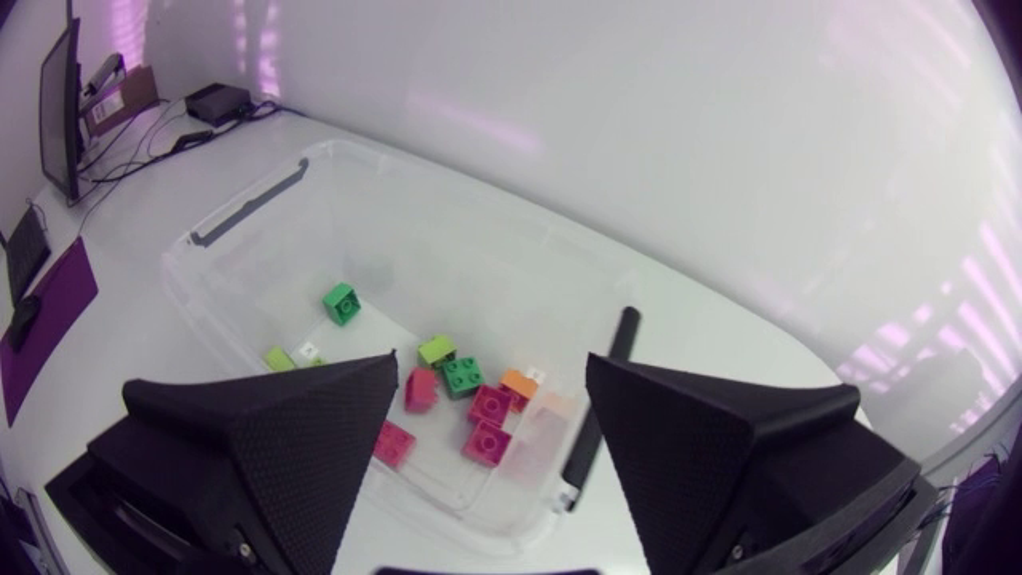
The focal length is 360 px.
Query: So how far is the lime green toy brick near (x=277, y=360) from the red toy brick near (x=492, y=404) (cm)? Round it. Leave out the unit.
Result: 20
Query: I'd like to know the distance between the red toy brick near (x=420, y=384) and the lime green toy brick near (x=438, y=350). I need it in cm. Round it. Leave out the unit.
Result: 4
